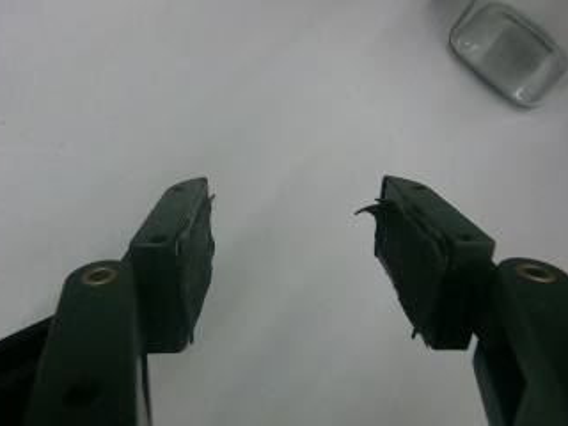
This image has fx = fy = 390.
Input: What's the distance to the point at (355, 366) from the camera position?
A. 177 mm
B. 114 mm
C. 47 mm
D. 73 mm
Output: A
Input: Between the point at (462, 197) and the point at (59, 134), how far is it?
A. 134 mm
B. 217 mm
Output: B
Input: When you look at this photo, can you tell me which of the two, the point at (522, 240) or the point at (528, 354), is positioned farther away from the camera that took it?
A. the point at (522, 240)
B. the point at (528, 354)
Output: A
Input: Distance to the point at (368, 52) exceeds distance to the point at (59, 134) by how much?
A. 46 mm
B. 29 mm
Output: A
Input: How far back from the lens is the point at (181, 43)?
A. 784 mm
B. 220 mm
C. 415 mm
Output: B
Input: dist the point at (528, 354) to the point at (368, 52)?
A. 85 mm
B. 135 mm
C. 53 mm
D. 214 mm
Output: D
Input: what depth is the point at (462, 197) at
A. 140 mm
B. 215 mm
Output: B
